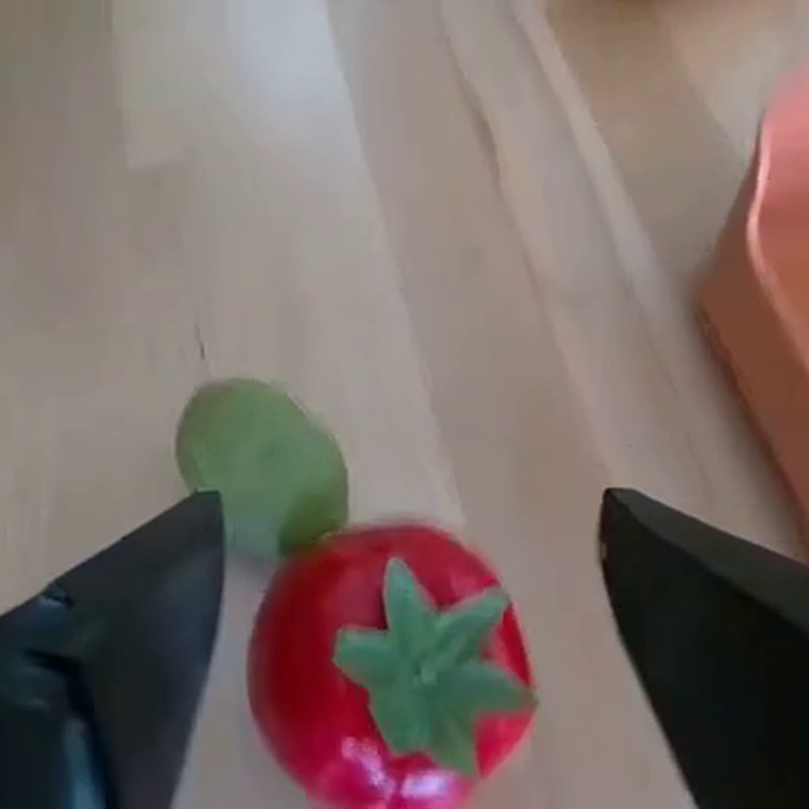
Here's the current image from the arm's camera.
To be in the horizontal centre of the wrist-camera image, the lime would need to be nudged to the right.
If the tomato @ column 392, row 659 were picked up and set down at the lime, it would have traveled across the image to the left.
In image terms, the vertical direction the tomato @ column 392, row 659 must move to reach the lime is up.
